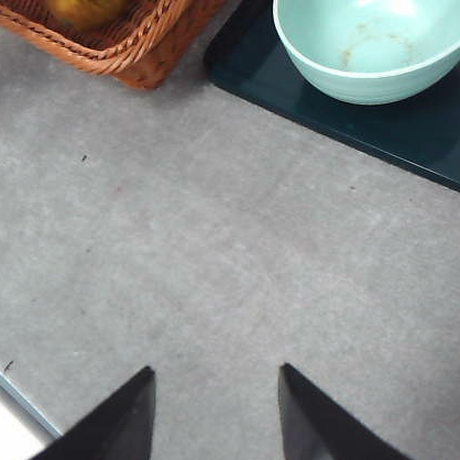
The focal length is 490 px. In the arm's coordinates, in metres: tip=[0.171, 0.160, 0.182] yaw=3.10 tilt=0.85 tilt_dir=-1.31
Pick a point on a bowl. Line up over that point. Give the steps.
Bowl: at (368, 52)
Going straight down, the gripper lands at: (311, 441)
Gap right in the image ≈ 0.057 m
Gap up in the image ≈ 0.242 m
Image right, in the arm's axes = (cos(yaw), sin(yaw)) = (cos(3.10), sin(3.10)) = (-0.999, 0.042)
Image up, in the arm's axes = (-sin(yaw), cos(yaw)) = (-0.042, -0.999)
Move = gap right × image right + gap up × image up = 0.057 × (-0.999, 0.042) + 0.242 × (-0.042, -0.999) = (-0.067, -0.239) m
Goal = tip + move = (0.171, 0.160) + (-0.067, -0.239) = (0.104, -0.079) m
Length of the move = √((-0.067)² + (-0.239)²) = 0.248 m
Lined up before the move (within 0.02 m)? 0.248 ≥ 0.02, so no
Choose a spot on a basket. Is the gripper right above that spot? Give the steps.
Basket: at (141, 46)
Going straight down, the gripper lands at: (311, 441)
Gap right in the image ≈ -0.080 m
Gap up in the image ≈ 0.230 m
Image right, in the arm's axes = (cos(yaw), sin(yaw)) = (cos(3.10), sin(3.10)) = (-0.999, 0.042)
Image up, in the arm's axes = (-sin(yaw), cos(yaw)) = (-0.042, -0.999)
Move = gap right × image right + gap up × image up = -0.080 × (-0.999, 0.042) + 0.230 × (-0.042, -0.999) = (0.070, -0.233) m
Goal = tip + move = (0.171, 0.160) + (0.070, -0.233) = (0.241, -0.073) m
Length of the move = √(0.070² + (-0.233)²) = 0.243 m
Lined up (within 0.02 m)? 0.243 ≥ 0.02, so no
